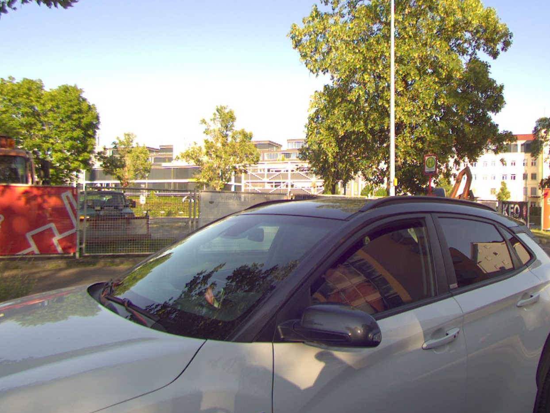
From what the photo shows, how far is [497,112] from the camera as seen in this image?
1495 centimetres

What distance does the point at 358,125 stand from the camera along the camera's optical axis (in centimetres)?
1599

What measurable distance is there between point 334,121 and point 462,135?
213 inches

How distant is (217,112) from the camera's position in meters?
31.6

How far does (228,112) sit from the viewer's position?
3182cm

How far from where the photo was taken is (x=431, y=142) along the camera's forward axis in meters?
14.8

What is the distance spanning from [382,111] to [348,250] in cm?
1410

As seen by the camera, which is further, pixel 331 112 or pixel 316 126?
pixel 316 126

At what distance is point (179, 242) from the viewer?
8.58 ft

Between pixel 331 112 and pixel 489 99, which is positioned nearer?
pixel 489 99

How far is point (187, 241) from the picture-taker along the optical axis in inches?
98.5

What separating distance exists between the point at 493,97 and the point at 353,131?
552 centimetres

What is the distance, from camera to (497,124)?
1624 centimetres

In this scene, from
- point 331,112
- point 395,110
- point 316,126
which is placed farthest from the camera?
point 316,126

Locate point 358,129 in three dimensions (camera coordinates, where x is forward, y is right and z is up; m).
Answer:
(16.27, 3.13, 2.76)

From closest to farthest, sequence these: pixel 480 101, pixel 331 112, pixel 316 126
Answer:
pixel 480 101, pixel 331 112, pixel 316 126

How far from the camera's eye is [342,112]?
1607 cm

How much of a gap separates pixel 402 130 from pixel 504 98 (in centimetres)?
407

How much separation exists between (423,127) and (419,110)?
2.57 feet

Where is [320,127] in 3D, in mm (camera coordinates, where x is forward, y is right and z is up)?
(17245, 1819, 3004)

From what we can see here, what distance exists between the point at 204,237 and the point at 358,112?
1466cm

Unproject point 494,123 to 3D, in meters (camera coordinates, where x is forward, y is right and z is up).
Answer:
(16.33, 8.34, 3.03)
